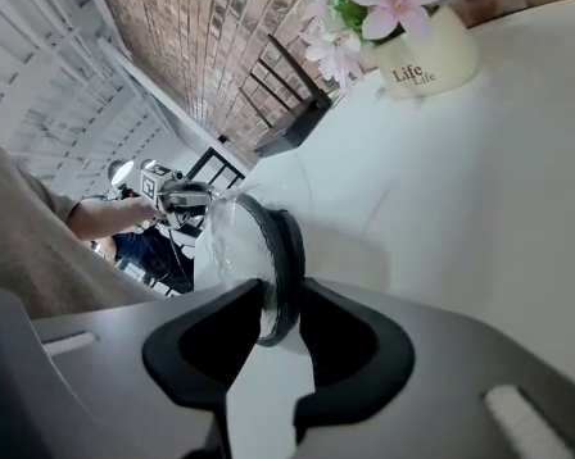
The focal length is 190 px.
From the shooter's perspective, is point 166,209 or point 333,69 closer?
point 333,69

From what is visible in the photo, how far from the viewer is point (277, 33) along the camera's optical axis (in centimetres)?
36.2

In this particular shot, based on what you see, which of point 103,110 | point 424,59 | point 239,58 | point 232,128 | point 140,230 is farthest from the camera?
point 103,110

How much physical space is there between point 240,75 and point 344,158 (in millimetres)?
746

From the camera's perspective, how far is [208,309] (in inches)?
3.08

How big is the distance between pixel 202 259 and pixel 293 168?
0.936 ft

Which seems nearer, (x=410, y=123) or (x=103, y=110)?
(x=410, y=123)

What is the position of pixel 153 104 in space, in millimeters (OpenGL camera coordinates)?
(-2505, 2177, -2605)

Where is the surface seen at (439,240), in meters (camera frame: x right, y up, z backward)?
(0.095, -0.011, -0.108)

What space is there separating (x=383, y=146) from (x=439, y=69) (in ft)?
0.346

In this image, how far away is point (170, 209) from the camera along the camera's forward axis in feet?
1.336

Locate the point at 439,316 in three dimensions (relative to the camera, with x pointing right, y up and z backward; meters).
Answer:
(0.080, -0.050, -0.090)

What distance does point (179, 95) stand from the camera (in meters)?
1.410

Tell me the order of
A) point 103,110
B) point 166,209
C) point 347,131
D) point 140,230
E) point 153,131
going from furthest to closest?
point 153,131
point 103,110
point 140,230
point 166,209
point 347,131

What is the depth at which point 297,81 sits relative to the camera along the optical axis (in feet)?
1.681

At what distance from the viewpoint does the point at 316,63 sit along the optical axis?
403 mm

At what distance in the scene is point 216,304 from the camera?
0.084 metres

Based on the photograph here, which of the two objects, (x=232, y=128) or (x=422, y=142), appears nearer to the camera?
(x=422, y=142)

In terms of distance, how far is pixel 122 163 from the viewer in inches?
90.35

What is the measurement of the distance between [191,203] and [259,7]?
545 millimetres

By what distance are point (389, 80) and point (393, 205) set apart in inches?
6.78

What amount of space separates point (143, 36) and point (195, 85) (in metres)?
0.559

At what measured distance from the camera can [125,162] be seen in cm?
231.8
